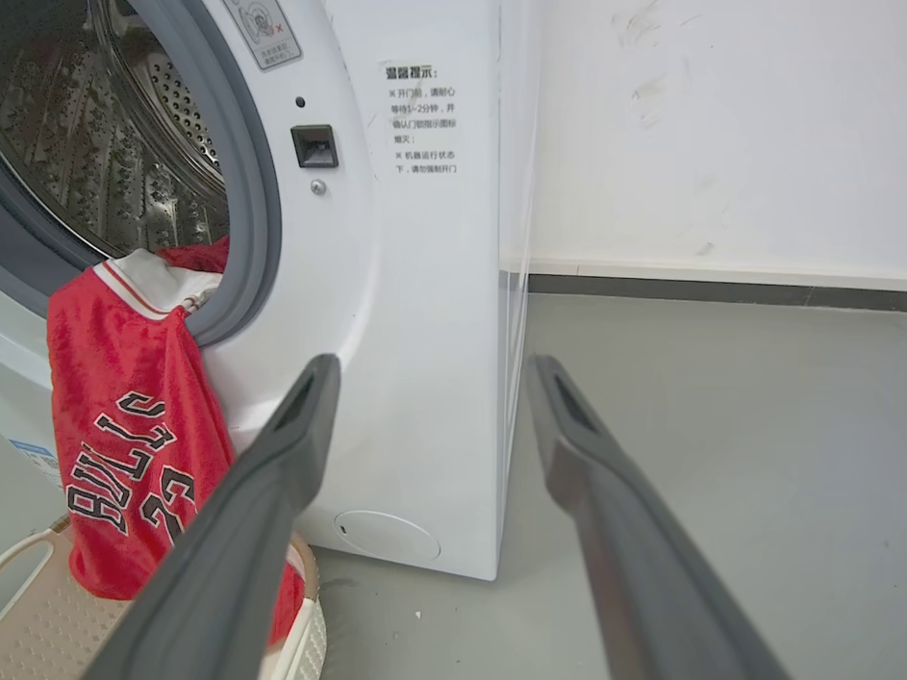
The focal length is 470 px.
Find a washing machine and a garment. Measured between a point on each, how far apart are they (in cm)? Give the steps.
Washing machine: pixel (54, 133), depth ~ 56.2 cm
Garment: pixel (143, 440), depth ~ 41.0 cm
Gap in the image plane ~ 39.9 cm
Depth gap = 56.2 - 41.0 = 15.2 cm
Straight-line distance = sqrt(gap in the image plane**2 + depth gap**2) = sqrt(39.9**2 + 15.2**2) = 42.7 cm
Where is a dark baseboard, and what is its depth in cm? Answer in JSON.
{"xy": [768, 294], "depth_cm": 82.6}
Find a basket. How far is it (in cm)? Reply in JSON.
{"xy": [32, 652], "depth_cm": 43.3}
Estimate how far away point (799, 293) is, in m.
0.810
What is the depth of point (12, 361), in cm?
44.6
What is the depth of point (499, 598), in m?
0.514
